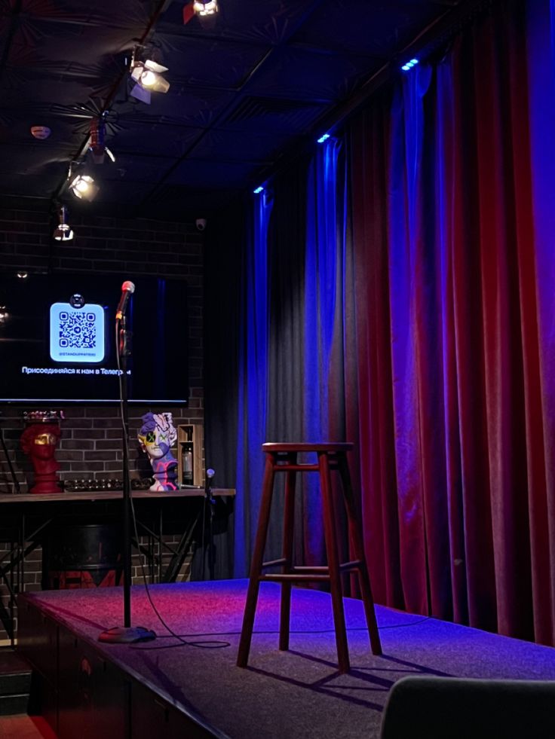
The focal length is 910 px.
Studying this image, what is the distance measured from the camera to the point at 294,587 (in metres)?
4.74

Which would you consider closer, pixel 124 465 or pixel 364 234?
pixel 124 465

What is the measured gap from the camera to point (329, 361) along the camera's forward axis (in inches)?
181

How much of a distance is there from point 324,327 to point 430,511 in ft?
4.41

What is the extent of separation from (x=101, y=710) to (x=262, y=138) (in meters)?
3.10

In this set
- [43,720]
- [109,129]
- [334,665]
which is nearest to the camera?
[334,665]

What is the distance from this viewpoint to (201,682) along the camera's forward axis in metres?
2.54

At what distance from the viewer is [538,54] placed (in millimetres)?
3203

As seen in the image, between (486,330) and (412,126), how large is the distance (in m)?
1.11

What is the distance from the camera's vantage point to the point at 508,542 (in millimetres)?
3246

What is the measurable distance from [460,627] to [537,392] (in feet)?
3.03

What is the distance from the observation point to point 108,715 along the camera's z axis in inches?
114

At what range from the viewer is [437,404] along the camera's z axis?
3.78 meters

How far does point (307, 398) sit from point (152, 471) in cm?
171

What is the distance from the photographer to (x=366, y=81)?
424 centimetres

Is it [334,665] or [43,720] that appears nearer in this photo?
[334,665]

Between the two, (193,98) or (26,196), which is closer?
(193,98)

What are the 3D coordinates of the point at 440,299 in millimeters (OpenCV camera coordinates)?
(683, -293, 3787)

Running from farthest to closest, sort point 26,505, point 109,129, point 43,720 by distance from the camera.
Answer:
point 26,505 → point 109,129 → point 43,720

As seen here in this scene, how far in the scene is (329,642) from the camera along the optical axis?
3.08 metres

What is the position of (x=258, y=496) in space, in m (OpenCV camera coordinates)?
(-0.11, 0.76, 5.41)

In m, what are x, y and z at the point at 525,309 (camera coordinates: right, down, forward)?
(0.88, -0.21, 3.21)

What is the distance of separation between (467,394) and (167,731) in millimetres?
1761
